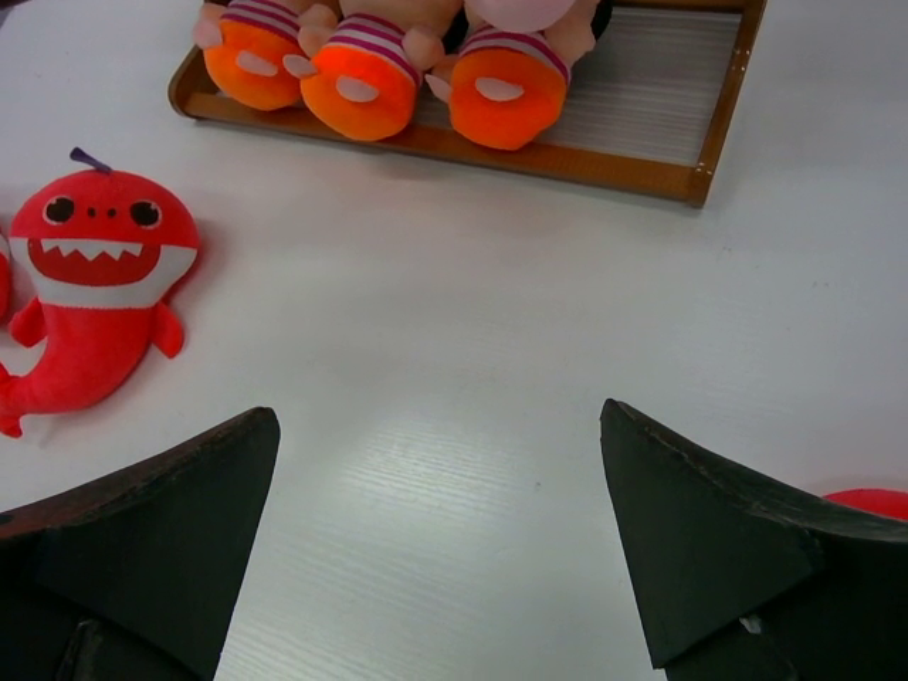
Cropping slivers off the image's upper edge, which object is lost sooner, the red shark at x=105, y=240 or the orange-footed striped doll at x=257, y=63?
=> the orange-footed striped doll
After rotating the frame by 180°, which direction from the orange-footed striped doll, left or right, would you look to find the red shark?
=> right
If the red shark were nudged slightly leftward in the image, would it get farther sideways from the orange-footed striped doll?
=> yes
